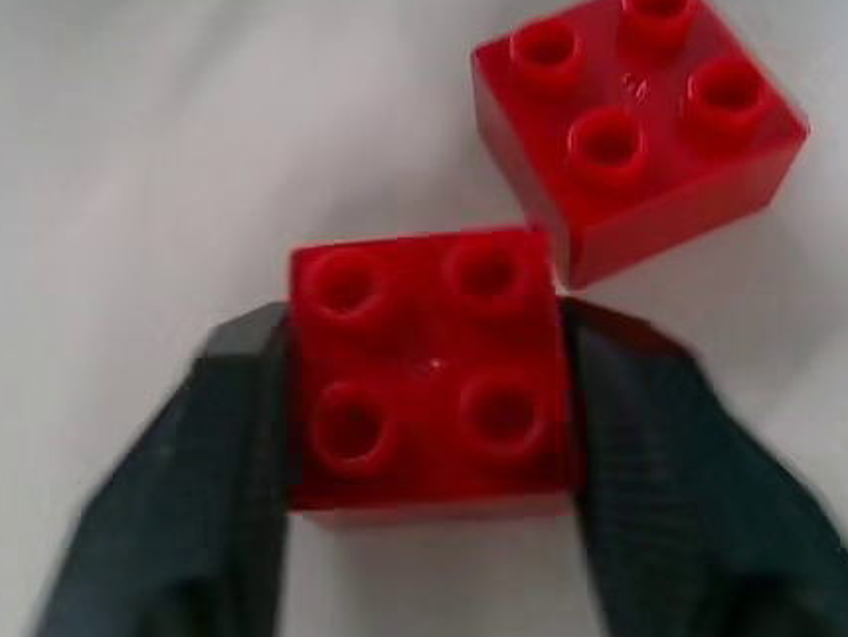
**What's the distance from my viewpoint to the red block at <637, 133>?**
Approximately 4 inches.

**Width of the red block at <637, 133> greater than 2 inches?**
No

